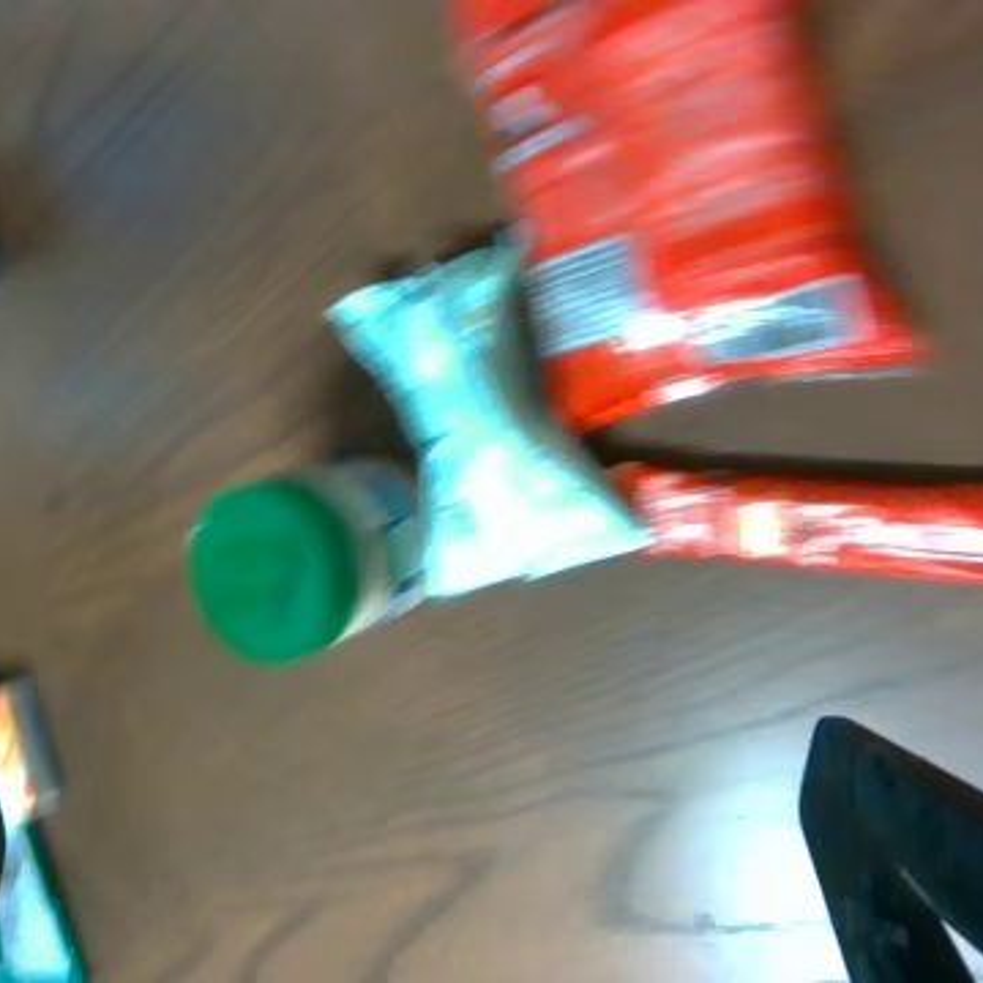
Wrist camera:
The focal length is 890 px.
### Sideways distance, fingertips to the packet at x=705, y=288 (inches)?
3.8 in to the right.

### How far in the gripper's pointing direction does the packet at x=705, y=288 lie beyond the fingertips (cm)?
19.2 cm.

